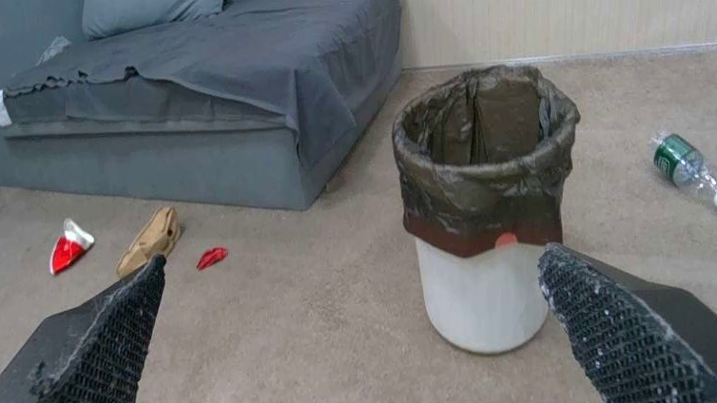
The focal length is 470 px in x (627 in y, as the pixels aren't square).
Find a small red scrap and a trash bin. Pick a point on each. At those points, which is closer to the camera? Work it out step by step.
Small red scrap: at (213, 255), depth: about 100.2 cm
Trash bin: at (483, 143), depth: about 74.8 cm
Depths: 74.8 < 100.2
Closer to the camera: trash bin
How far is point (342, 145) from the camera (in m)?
1.156
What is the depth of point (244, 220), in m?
1.098
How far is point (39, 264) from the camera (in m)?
1.149
